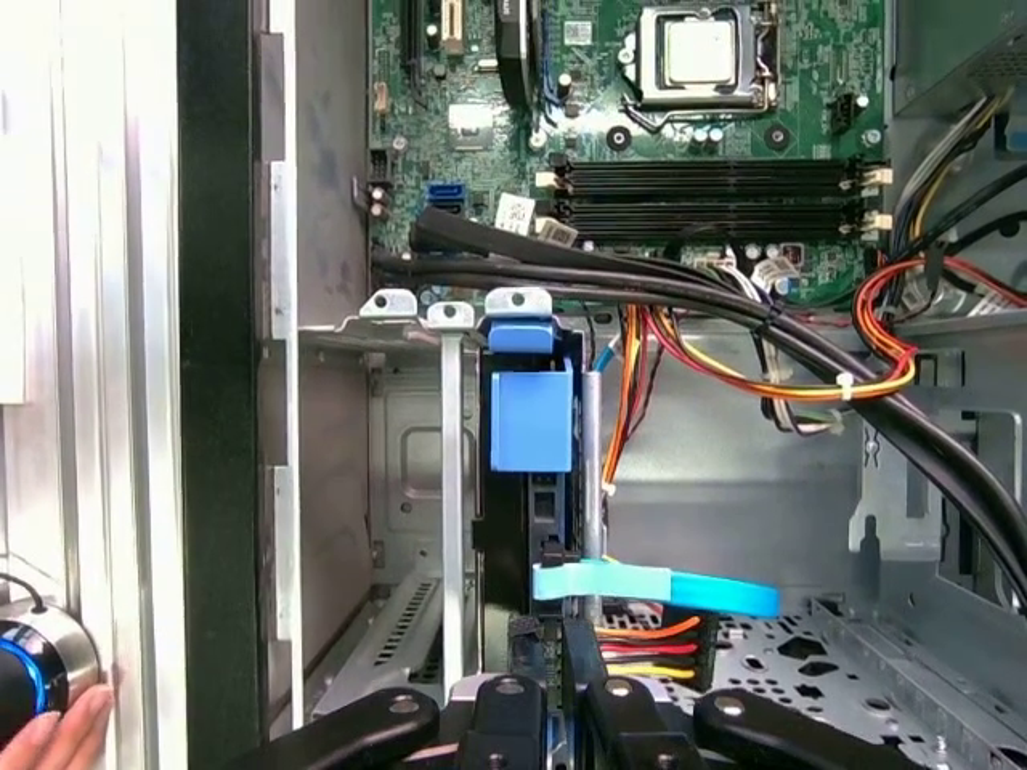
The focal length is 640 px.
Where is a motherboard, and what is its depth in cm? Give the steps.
Position in the image: (597, 124)
Endpoints: (371, 153), (883, 153)
Apparent span = 883 - 371 = 512 px
True span ≈ 24.4 cm
Depth = focal length × true span / apparent span = 640 × 24.4 / 512 = 30.5 cm
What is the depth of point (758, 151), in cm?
30.0
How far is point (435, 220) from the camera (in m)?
0.247
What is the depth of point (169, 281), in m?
0.332
